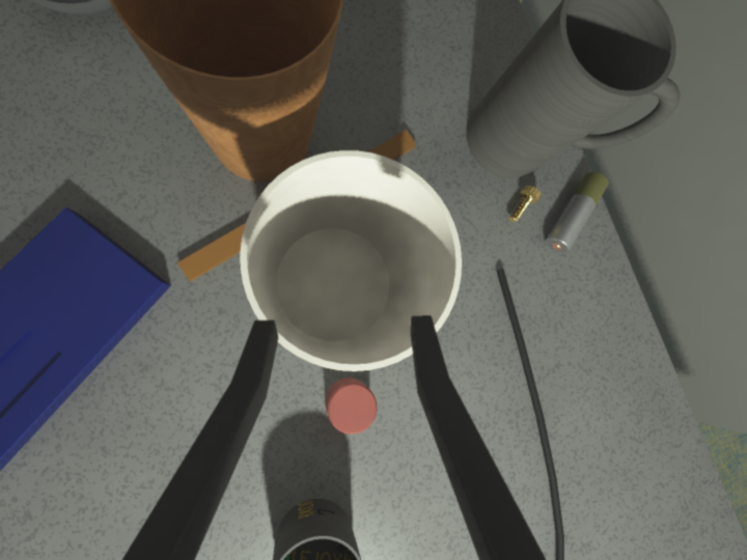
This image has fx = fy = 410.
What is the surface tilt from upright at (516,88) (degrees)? 0
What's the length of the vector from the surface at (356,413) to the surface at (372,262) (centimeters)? 9.9
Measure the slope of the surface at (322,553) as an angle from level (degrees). 0
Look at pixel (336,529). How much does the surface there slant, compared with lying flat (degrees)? 90
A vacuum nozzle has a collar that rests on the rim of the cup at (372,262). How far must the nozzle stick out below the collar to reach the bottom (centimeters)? 10.7
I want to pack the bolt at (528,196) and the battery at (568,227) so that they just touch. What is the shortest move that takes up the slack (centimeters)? 2.1
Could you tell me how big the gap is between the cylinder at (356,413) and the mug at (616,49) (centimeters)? 18.3
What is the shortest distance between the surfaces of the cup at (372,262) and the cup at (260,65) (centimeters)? 2.6
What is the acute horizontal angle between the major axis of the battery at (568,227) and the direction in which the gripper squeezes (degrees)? 54
